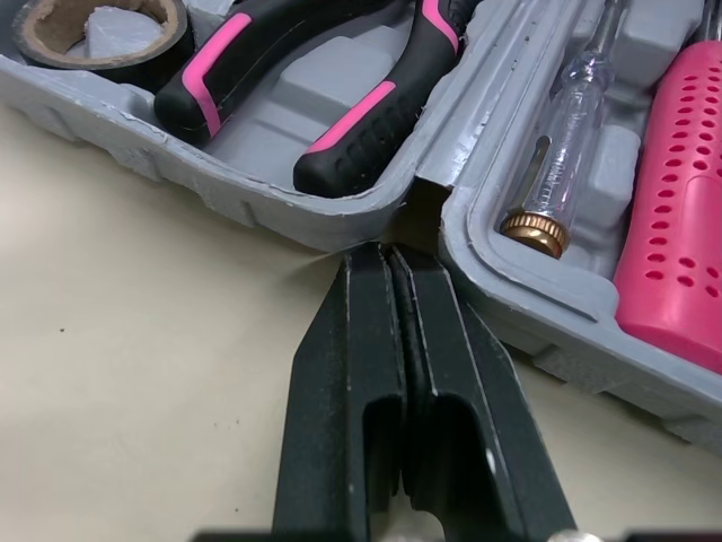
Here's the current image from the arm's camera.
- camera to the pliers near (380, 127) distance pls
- 3.7 inches
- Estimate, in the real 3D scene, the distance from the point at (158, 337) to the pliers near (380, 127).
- 2.5 inches
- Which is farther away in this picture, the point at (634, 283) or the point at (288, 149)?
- the point at (288, 149)
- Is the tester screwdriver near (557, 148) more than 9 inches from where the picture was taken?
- no
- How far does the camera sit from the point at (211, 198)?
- 3.7 inches
